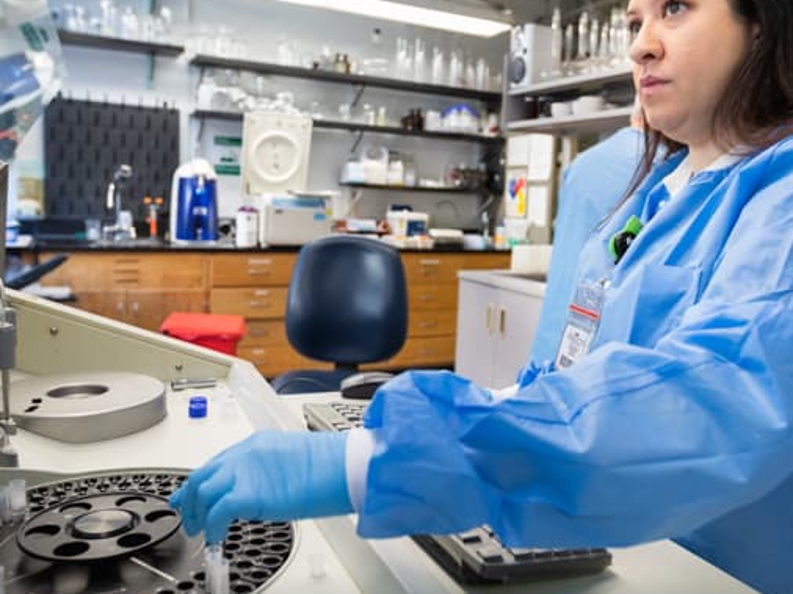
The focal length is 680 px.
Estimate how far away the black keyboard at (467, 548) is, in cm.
56.5
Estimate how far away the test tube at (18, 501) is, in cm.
64.0
